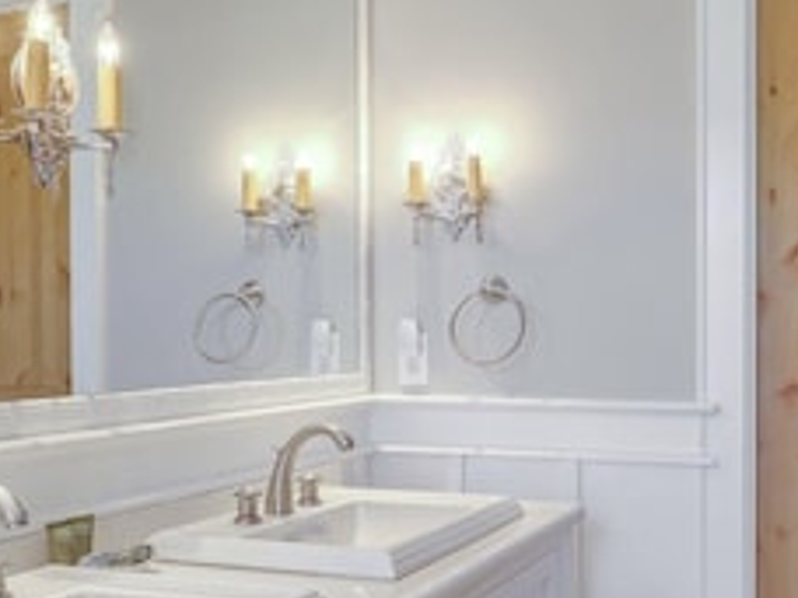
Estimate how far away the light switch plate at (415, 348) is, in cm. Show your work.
Opposite edges: (412, 317), (412, 388)
Real size ≈ 17.1 cm
Apparent size = 388 - 317 = 71 px
Focal length ≈ 1050 px
Depth = focal length · real size / apparent size = 1050 · 17.1 / 71 = 252.9 cm
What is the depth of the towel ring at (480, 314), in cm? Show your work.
Opposite edges: (488, 275), (488, 368)
Real size ≈ 22.0 cm
Apparent size = 368 - 275 = 93 px
Depth = focal length · real size / apparent size = 1050 · 22.0 / 93 = 248.4 cm
